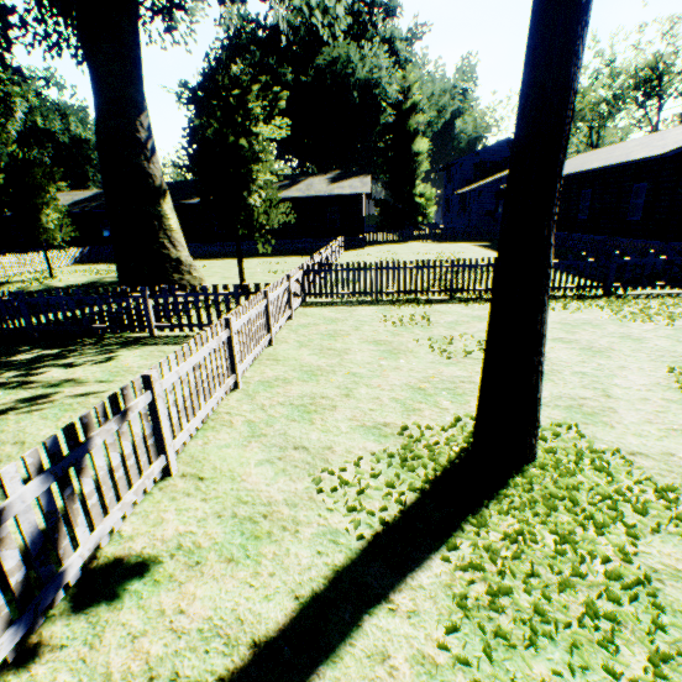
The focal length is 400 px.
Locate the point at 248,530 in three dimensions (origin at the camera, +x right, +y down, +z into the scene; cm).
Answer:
(-89, 182, 366)

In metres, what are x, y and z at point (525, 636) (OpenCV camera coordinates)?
(1.27, 2.05, 2.66)

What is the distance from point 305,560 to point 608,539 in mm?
2638

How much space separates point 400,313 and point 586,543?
28.9ft

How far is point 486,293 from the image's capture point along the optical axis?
1358 cm

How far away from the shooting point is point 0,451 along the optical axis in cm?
514

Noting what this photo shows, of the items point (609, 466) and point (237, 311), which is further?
point (237, 311)

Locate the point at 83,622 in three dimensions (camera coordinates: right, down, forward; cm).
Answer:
(-195, 212, 281)

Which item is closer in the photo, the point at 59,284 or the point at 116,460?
the point at 116,460

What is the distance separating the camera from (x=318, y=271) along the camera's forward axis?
13.7m

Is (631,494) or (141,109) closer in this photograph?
(631,494)

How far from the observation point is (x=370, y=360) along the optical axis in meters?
8.08

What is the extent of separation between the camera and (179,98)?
13.5 m

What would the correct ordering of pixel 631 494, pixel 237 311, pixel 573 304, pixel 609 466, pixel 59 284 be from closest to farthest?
pixel 631 494, pixel 609 466, pixel 237 311, pixel 573 304, pixel 59 284

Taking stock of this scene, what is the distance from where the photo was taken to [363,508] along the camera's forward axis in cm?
388

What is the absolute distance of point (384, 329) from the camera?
33.6 ft

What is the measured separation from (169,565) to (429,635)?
2.20 meters

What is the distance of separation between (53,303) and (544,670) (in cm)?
1255

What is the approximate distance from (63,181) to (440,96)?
50.9 metres

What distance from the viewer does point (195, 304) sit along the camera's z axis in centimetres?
1024

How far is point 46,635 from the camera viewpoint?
2710 millimetres

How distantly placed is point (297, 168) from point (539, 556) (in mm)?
48687

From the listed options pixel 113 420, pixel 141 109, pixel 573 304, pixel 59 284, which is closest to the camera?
pixel 113 420
